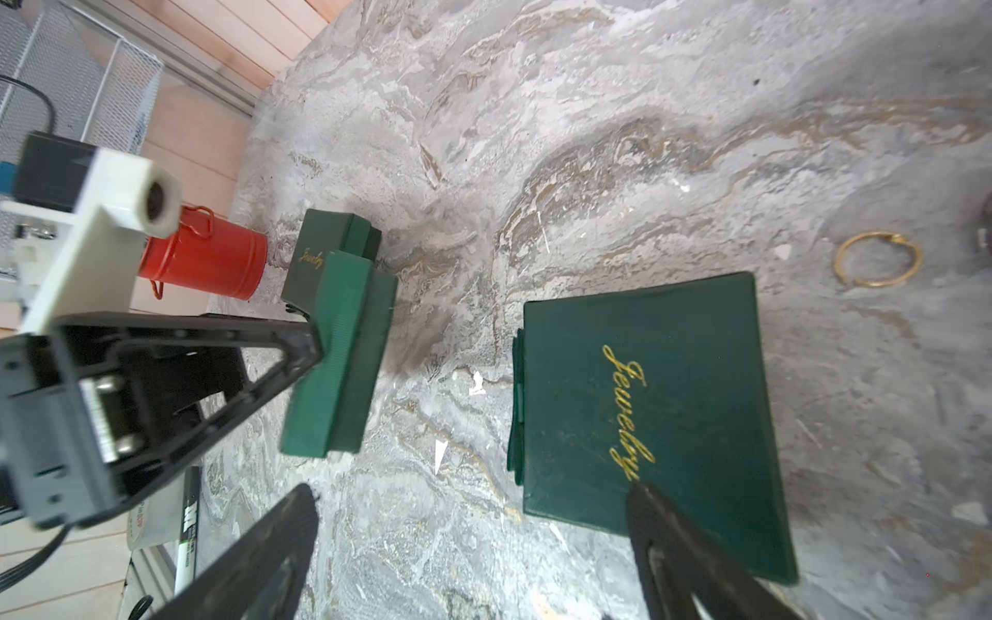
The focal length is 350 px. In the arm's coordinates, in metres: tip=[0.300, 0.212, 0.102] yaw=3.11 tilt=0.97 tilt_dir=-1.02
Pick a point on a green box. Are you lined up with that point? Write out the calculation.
Green box: at (642, 394)
Spot straight below the gripper: (564, 479)
Gap right in the image ≈ 0.032 m
Gap up in the image ≈ 0.029 m
Image right, in the arm's axes = (cos(yaw), sin(yaw)) = (cos(3.11), sin(3.11)) = (-1.000, 0.032)
Image up, in the arm's axes = (-sin(yaw), cos(yaw)) = (-0.032, -1.000)
Move = gap right × image right + gap up × image up = 0.032 × (-1.000, 0.032) + 0.029 × (-0.032, -1.000) = (-0.033, -0.028) m
New position = tip + move = (0.300, 0.212) + (-0.033, -0.028) = (0.267, 0.184) m
Distance to move = √((-0.033)² + (-0.028)²) = 0.043 m
Lined up (within 0.02 m)? 0.043 ≥ 0.02, so no
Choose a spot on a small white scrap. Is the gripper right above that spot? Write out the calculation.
Small white scrap: at (439, 444)
Spot straight below the gripper: (564, 479)
Gap right in the image ≈ -0.101 m
Gap up in the image ≈ 0.006 m
Image right, in the arm's axes = (cos(yaw), sin(yaw)) = (cos(3.11), sin(3.11)) = (-1.000, 0.032)
Image up, in the arm's axes = (-sin(yaw), cos(yaw)) = (-0.032, -1.000)
Move = gap right × image right + gap up × image up = -0.101 × (-1.000, 0.032) + 0.006 × (-0.032, -1.000) = (0.101, -0.009) m
New position = tip + move = (0.300, 0.212) + (0.101, -0.009) = (0.401, 0.203) m
Distance to move = √(0.101² + (-0.009)²) = 0.101 m
Lined up (within 0.02 m)? 0.101 ≥ 0.02, so no
